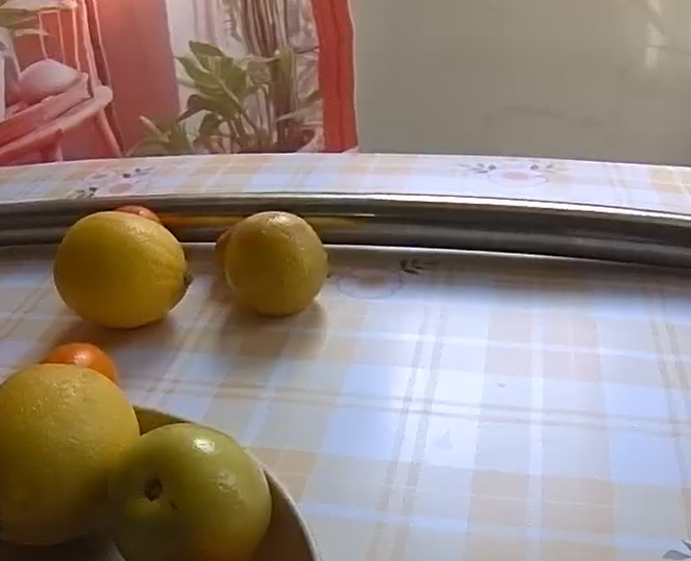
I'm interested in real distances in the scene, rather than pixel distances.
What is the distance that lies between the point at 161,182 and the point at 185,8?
23.44 inches

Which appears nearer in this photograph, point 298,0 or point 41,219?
point 41,219

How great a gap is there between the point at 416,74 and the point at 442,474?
49.31 inches

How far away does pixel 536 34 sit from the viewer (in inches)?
52.79

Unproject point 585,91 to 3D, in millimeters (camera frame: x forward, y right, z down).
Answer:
(1377, 472, -378)

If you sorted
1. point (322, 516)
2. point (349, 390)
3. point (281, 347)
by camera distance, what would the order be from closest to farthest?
point (322, 516) → point (349, 390) → point (281, 347)

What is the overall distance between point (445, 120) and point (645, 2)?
0.471m

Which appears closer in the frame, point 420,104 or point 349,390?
point 349,390

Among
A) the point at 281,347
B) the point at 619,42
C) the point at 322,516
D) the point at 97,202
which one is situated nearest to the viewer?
the point at 322,516

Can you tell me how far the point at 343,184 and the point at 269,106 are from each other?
2.398ft

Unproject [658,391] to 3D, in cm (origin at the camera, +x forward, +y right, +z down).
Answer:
(27.9, 12.7, 3.9)

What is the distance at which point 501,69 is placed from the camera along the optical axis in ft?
4.531

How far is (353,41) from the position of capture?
134.7cm

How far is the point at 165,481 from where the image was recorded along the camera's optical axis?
0.619ft

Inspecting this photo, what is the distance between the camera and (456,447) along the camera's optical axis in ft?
0.853

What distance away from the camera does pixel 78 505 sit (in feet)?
0.656

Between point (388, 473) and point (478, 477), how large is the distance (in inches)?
1.23

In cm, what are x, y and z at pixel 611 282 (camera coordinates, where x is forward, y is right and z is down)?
(35.1, 13.1, -0.3)

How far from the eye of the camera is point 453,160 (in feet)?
1.684

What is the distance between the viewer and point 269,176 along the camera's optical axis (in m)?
0.497

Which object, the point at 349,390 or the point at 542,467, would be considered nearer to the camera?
the point at 542,467

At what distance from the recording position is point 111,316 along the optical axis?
0.322m

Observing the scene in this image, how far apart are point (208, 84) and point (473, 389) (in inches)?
34.82
